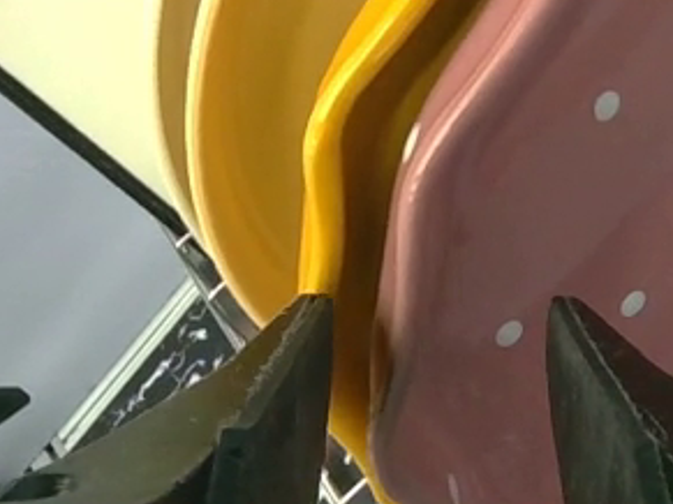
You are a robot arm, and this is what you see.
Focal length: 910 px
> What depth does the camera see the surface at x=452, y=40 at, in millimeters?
about 139 mm
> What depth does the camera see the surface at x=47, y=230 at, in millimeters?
about 887 mm
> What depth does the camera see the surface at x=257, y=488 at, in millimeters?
about 93 mm
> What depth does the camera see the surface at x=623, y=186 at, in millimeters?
about 157 mm
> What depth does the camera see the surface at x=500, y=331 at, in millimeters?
about 160 mm
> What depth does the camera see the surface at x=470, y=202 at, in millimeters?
about 141 mm
